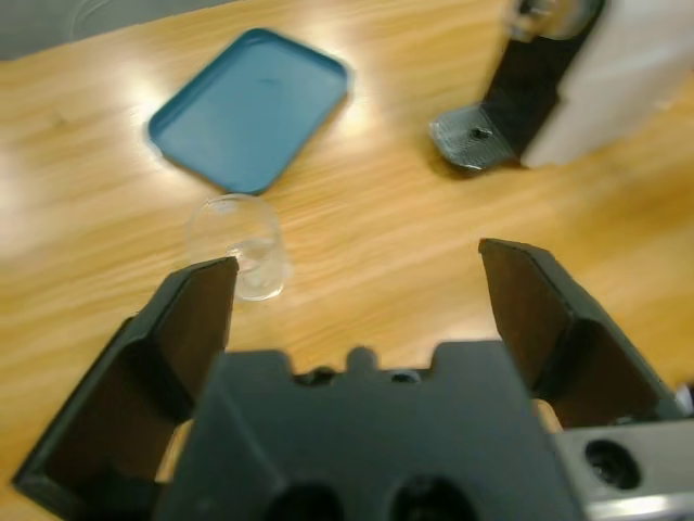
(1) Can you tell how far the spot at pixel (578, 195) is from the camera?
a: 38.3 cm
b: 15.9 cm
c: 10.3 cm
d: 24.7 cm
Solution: a: 38.3 cm
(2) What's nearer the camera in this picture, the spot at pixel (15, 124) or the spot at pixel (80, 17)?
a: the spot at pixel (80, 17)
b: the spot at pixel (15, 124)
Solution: b: the spot at pixel (15, 124)
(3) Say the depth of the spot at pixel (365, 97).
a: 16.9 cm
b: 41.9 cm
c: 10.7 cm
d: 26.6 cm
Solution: b: 41.9 cm
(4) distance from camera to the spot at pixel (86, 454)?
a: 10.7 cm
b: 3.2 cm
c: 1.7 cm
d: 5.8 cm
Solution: d: 5.8 cm
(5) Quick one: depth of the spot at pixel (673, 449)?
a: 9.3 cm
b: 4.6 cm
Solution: b: 4.6 cm
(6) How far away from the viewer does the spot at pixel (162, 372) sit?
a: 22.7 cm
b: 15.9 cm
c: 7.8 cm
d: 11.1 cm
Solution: c: 7.8 cm
